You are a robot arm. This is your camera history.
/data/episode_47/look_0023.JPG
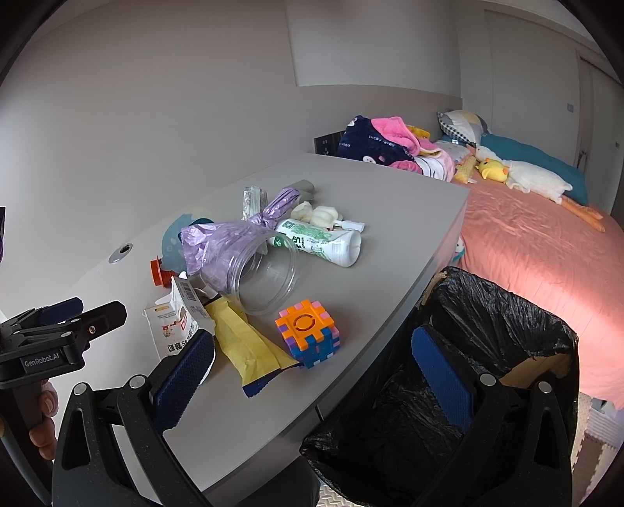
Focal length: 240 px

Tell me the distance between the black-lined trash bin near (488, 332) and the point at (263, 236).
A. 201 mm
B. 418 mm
B
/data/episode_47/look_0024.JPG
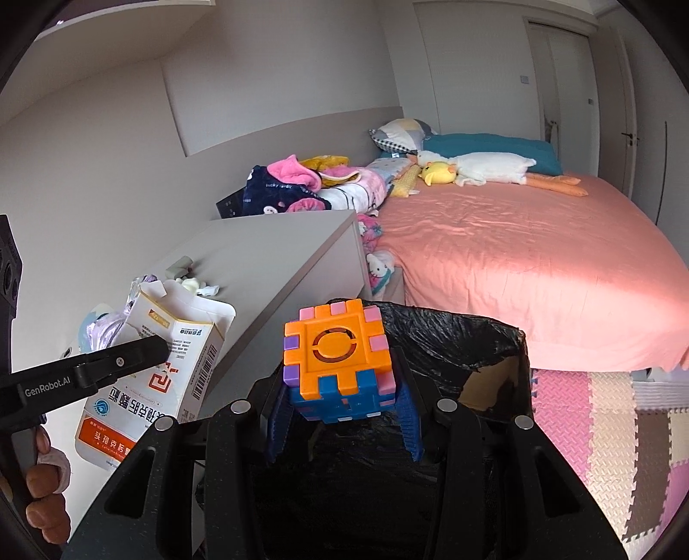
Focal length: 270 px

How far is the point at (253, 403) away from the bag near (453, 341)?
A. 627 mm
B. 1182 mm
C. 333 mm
C
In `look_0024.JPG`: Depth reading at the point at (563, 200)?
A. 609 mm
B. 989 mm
B
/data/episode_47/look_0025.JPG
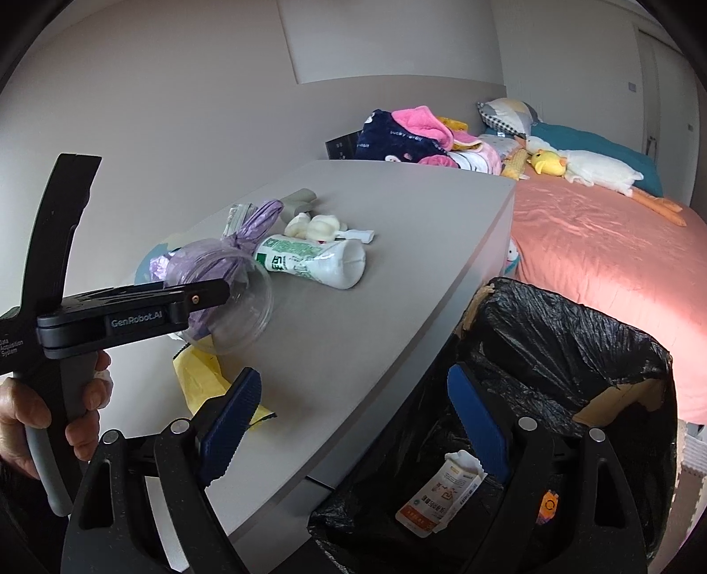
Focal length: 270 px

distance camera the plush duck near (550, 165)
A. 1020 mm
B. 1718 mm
A
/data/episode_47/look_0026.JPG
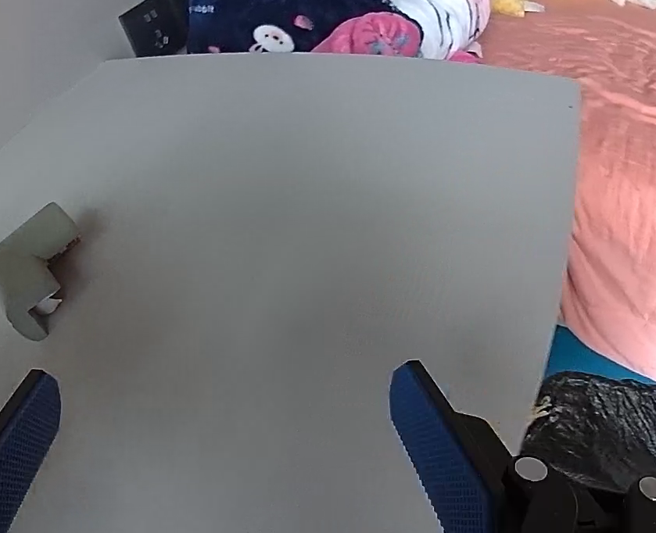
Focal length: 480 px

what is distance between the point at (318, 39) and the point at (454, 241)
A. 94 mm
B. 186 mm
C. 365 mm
C
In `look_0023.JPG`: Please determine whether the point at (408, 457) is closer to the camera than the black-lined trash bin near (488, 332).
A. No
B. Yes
B
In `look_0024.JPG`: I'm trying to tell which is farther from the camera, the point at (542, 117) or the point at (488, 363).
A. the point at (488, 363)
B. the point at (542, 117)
B
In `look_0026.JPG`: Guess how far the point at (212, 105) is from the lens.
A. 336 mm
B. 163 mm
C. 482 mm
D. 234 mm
A
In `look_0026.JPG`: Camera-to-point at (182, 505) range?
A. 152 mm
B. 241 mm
A
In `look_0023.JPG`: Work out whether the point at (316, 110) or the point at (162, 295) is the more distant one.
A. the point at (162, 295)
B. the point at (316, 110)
B
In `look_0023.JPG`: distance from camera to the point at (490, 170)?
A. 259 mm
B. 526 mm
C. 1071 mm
C
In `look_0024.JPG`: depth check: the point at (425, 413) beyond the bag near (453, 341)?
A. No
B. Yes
A
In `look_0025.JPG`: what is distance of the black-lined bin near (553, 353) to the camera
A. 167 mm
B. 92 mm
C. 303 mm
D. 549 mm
C
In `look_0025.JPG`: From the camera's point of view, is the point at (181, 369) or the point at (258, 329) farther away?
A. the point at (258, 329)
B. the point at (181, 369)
A
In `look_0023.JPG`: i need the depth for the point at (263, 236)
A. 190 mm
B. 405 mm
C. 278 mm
C
